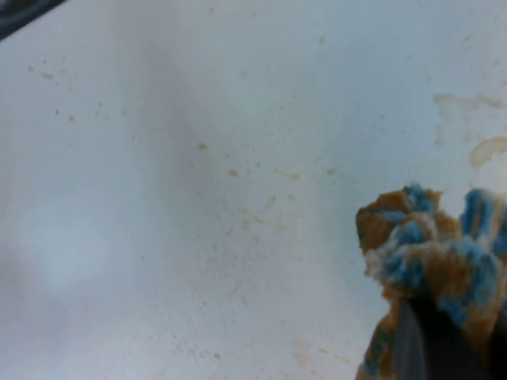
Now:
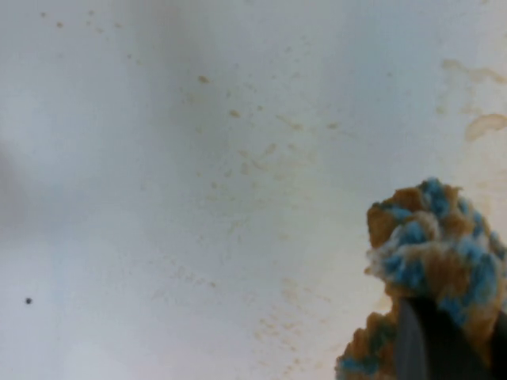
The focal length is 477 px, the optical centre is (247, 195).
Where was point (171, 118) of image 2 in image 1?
[171, 186]
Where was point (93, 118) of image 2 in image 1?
[99, 196]
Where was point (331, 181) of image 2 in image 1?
[335, 228]
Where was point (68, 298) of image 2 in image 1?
out of view
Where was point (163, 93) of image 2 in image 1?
[163, 163]
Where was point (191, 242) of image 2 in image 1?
[193, 310]
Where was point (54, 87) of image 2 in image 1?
[64, 173]
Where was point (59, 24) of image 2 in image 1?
[71, 118]
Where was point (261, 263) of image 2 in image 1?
[269, 325]
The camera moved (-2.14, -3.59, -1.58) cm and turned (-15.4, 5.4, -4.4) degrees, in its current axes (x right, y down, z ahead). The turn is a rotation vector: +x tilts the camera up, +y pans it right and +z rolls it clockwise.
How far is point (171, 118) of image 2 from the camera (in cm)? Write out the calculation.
Match in image 1: (171, 186)
Lens distortion: small
With the camera's turn undone = (171, 186) rotated by (15.4, -5.4, 4.4) degrees = (125, 44)
Shift in y = 44 - 118 = -74 px
Pixels from centre = 44 - 195 = -151 px
Depth = (focal length × move down - pixels from centre × move ahead) / shift = (477 × (-3.59) - (-151) × (-1.58)) / (-74) = (-1712.43 - 238.58) / (-74) = -1951.01 / (-74) = 26.4 cm
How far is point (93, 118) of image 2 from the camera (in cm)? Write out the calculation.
Match in image 1: (99, 196)
Lens distortion: small
With the camera's turn undone = (99, 196) rotated by (15.4, -5.4, 4.4) degrees = (46, 48)
Shift in y = 48 - 118 = -70 px
Pixels from centre = 48 - 195 = -147 px
Depth = (focal length × move down - pixels from centre × move ahead) / shift = (477 × (-3.59) - (-147) × (-1.58)) / (-70) = (-1712.43 - 232.26) / (-70) = -1944.69 / (-70) = 27.8 cm
